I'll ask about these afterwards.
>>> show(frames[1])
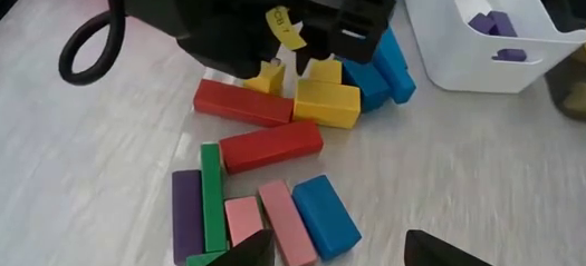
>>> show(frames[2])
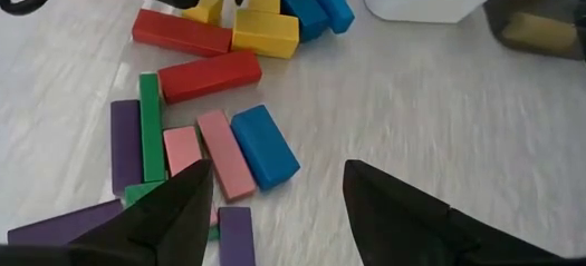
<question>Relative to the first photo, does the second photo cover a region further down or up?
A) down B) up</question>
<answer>A)</answer>
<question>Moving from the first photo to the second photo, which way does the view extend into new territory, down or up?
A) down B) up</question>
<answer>A)</answer>
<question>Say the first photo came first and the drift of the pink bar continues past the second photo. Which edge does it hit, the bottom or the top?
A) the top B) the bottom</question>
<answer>A)</answer>
